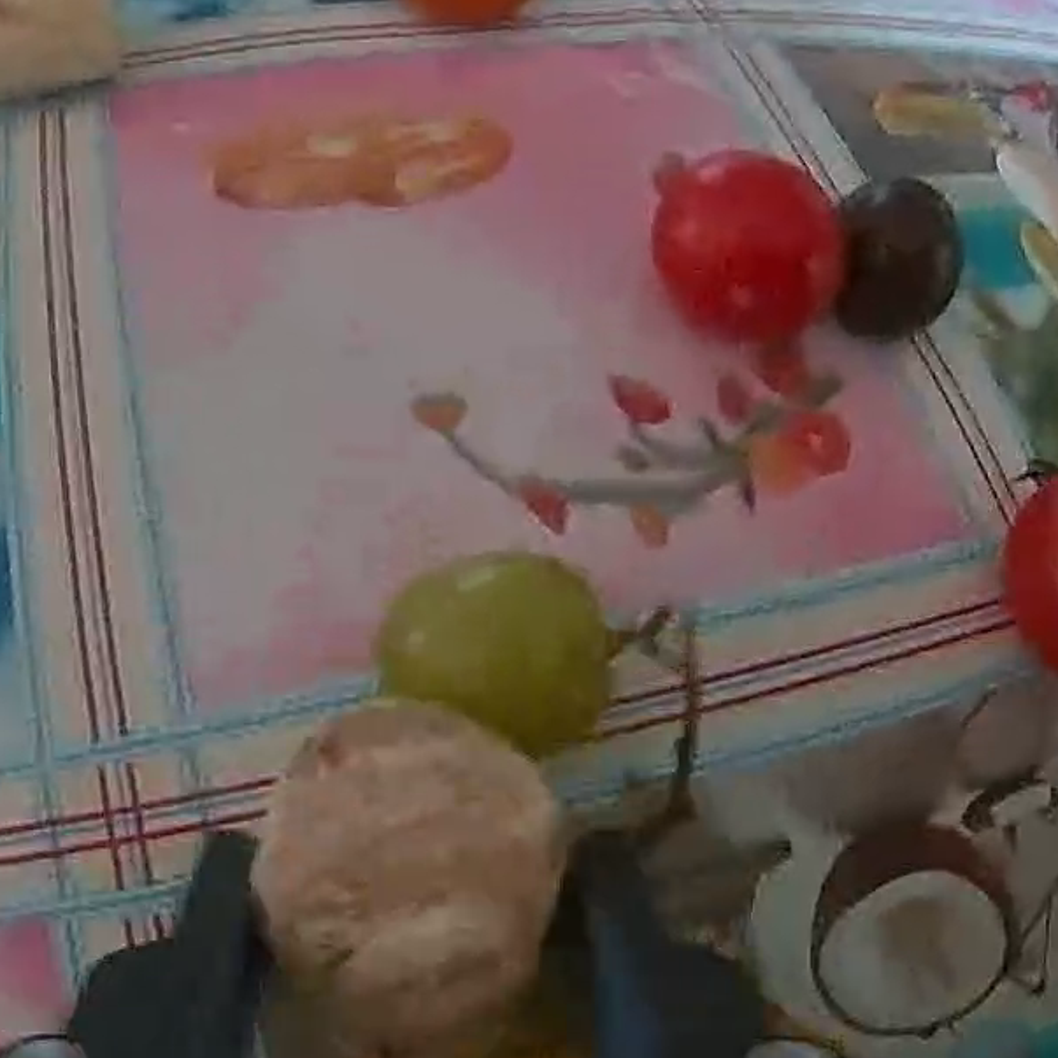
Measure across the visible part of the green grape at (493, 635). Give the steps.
Physical span ≈ 2.8 cm
Edge pixels: (397, 594), (613, 687)
Span in pixels = √((613 - 397)² + (687 - 594)²) = 235 px
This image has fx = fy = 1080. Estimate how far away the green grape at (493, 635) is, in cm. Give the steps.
Depth = focal length · physical span / span in pixels = 1080 · 2.8 / 235 = 12.9 cm
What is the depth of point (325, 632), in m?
0.140
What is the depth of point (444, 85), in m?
0.192
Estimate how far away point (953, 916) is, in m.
0.127
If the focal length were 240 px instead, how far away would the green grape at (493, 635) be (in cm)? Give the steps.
Depth = focal length · physical span / span in pixels = 240 · 2.8 / 235 = 2.9 cm
